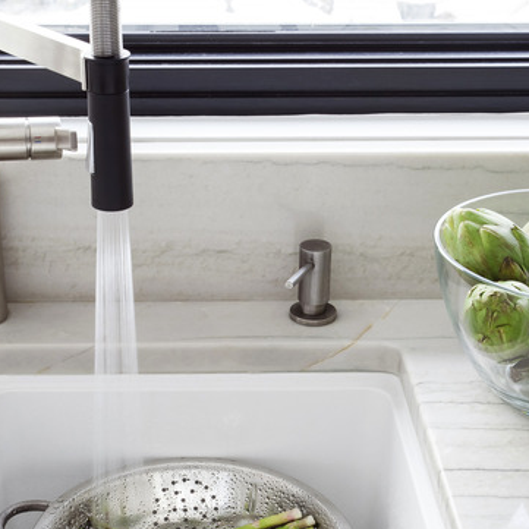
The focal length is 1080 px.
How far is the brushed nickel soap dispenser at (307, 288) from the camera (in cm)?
112.1
